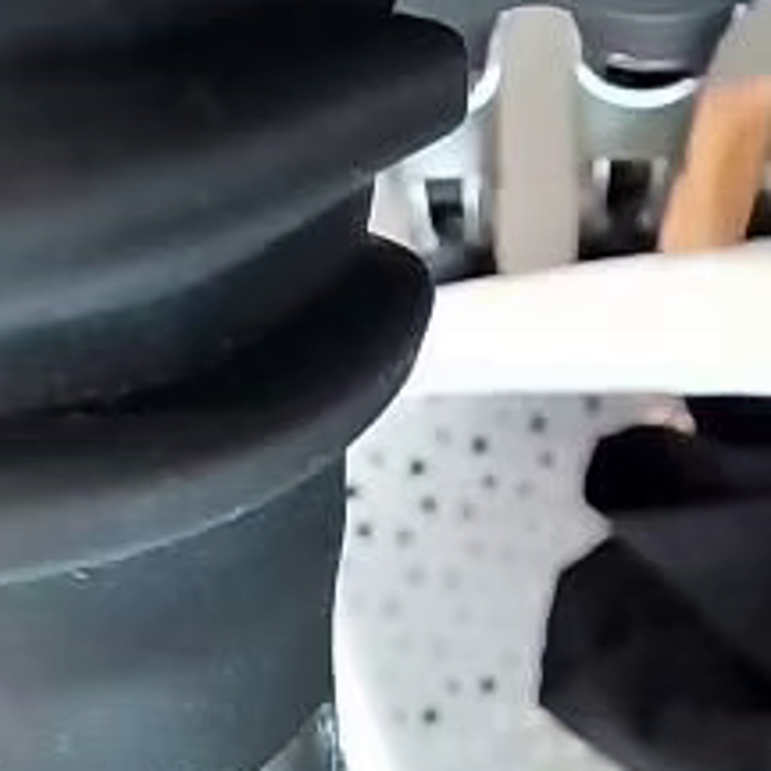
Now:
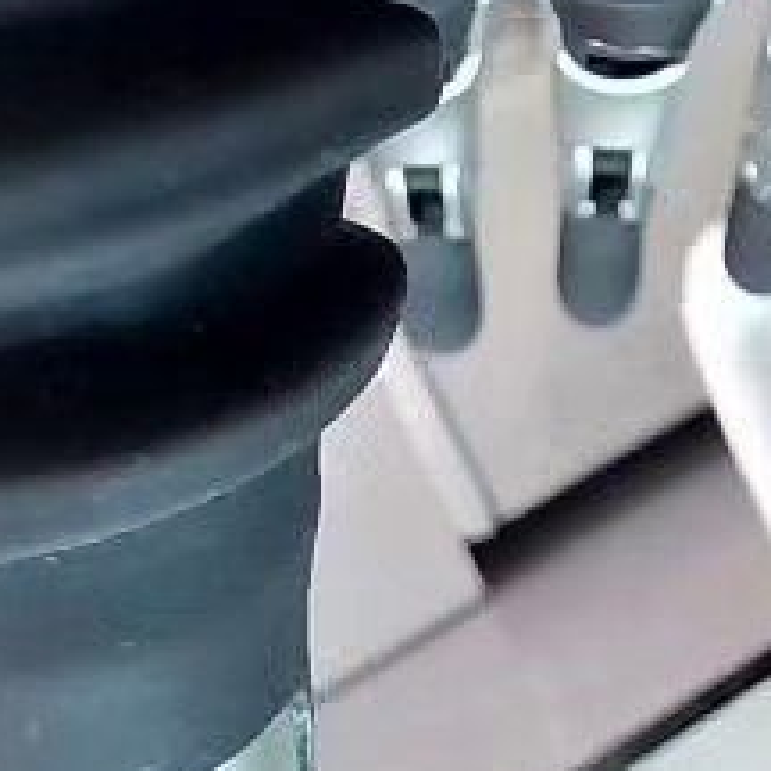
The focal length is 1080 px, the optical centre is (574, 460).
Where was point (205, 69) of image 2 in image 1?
on the gripper
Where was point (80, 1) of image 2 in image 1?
on the gripper
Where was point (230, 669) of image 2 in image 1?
on the gripper
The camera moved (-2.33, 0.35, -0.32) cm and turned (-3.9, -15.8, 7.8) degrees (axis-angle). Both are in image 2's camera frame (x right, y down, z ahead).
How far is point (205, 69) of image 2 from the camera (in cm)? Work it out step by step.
In image 1: it moves with the camera, so can't triangulate
Depth by eye ≈ 4.7 cm
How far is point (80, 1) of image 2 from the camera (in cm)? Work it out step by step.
In image 1: it moves with the camera, so can't triangulate
Depth by eye ≈ 4.3 cm
